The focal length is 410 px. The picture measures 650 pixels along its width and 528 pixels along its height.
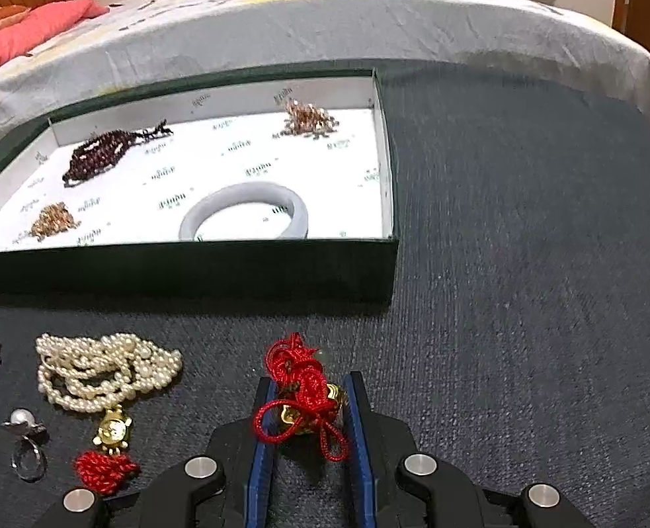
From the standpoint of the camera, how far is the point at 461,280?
18.2 cm

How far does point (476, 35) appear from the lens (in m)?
0.430

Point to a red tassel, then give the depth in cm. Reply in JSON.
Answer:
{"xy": [106, 472], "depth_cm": 11.5}

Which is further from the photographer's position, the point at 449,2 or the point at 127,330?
the point at 449,2

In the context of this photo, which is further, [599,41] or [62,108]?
[62,108]

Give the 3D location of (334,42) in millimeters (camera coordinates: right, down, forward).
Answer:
(15, -284, 464)

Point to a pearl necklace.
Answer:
(104,375)

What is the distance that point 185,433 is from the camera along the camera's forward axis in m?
0.135

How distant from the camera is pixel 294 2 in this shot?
0.448 metres

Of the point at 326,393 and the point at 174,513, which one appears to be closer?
the point at 174,513

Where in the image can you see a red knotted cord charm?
(303, 405)

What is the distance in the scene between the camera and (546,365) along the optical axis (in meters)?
0.144

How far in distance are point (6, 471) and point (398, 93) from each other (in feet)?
1.358

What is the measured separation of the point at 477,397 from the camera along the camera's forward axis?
5.45 inches

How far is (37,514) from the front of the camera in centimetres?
10.6

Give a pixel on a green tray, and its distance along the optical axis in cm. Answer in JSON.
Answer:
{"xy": [161, 276], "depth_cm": 17.2}

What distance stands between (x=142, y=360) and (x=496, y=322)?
151 mm

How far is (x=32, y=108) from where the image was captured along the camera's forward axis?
0.553 metres

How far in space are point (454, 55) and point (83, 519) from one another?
54.7cm

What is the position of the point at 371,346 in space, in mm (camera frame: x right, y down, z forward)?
(19, 33, 159)

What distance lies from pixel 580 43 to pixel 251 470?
592 mm

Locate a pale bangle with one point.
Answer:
(246,220)
